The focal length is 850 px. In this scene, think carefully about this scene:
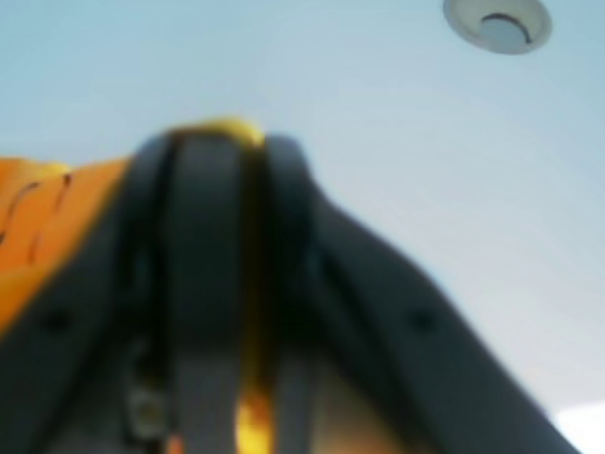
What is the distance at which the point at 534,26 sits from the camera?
0.54m

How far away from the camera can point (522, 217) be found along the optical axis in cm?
44.1

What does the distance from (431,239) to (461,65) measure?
0.436 feet

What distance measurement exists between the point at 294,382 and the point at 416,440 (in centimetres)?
2.7

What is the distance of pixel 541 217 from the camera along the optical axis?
1.452 feet

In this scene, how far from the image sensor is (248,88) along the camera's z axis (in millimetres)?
467

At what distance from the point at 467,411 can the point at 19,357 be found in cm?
4.2

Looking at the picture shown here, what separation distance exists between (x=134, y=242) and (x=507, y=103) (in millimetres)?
421

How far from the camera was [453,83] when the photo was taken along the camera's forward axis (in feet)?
1.62

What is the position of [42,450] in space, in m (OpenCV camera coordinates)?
(-0.022, 0.019, 0.069)

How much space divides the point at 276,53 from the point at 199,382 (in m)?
0.41

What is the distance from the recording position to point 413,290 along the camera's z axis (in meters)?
0.09

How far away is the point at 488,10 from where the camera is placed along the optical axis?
0.54 meters

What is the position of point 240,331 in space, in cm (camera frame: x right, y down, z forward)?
(-0.7, 1.2, 9.7)

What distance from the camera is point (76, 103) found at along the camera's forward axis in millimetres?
442

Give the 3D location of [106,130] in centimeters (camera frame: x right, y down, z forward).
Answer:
(-10.3, -5.0, 43.5)

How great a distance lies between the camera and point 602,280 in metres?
0.42
